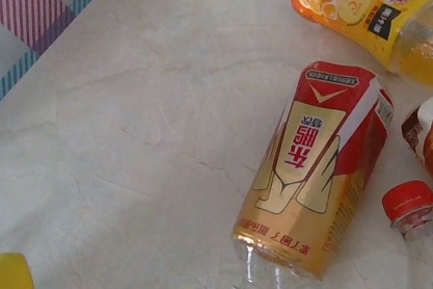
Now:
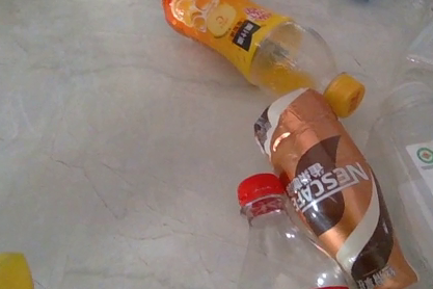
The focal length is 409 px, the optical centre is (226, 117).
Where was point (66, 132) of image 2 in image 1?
[205, 133]
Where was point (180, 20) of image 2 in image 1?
[307, 7]
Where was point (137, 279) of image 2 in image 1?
[289, 282]
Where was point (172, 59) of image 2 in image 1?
[301, 50]
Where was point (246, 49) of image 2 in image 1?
[385, 37]
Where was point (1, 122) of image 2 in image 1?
[146, 126]
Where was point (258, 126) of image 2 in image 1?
[406, 127]
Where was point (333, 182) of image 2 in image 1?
out of view
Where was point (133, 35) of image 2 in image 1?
[257, 28]
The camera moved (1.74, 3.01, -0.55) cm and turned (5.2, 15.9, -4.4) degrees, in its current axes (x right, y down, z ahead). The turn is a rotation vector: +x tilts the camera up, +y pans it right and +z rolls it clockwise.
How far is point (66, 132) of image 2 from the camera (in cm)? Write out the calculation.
Same point in image 1: (205, 133)
Lens distortion: small
Without the rotation = (205, 133) rotated by (-5.2, -15.9, 4.4) degrees = (83, 166)
Parallax in y = 166 - 132 = 34 px
Pixels from centre = 166 - 117 = 49 px
Depth = (focal length * move down - pixels from centre * move ahead) / parallax = (409 * 3.01 - 49 * (-0.55)) / 34 = (1231.09 - (-26.95)) / 34 = 1258.04 / 34 = 37.0 cm
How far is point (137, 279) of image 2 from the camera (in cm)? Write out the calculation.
Same point in image 1: (289, 282)
Lens distortion: small
Without the rotation = (289, 282) rotated by (-5.2, -15.9, 4.4) degrees = (160, 327)
Parallax in y = 327 - 279 = 48 px
Pixels from centre = 327 - 117 = 210 px
Depth = (focal length * move down - pixels from centre * move ahead) / parallax = (409 * 3.01 - 210 * (-0.55)) / 48 = (1231.09 - (-115.5)) / 48 = 1346.59 / 48 = 28.1 cm
